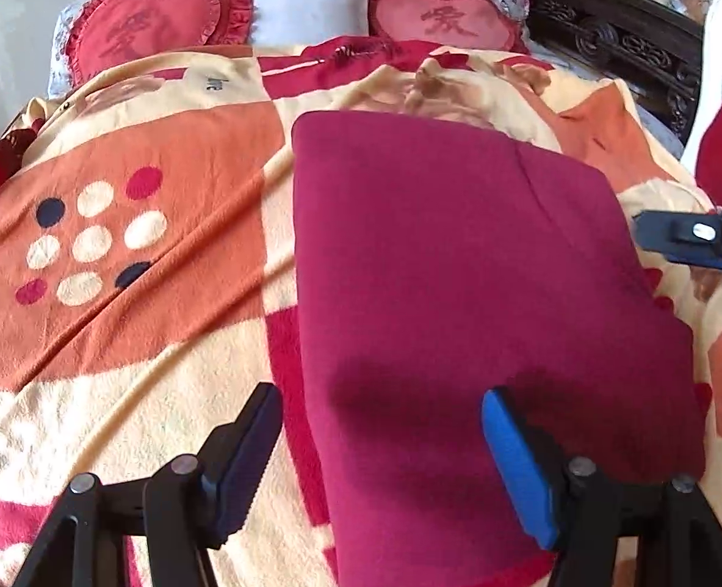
the white pillow at (x=310, y=4) observed depth (centimetres) ... 60.5
distance camera to the point at (x=450, y=312) (centimetres) ... 15.1
3D dist the dark carved headboard at (x=610, y=27) to the white pillow at (x=310, y=4) (centimetres) ... 88.7
viewer distance to the maroon garment at (x=458, y=303) (centimetres) ... 15.3
closer to viewer the patterned blanket at (x=121, y=217) vs the dark carved headboard at (x=610, y=27) ... patterned blanket
d(the maroon garment at (x=458, y=303), the point at (x=450, y=312)) (centimetres) ... 0.6
depth of the point at (x=566, y=253) (centimetres) ... 16.9
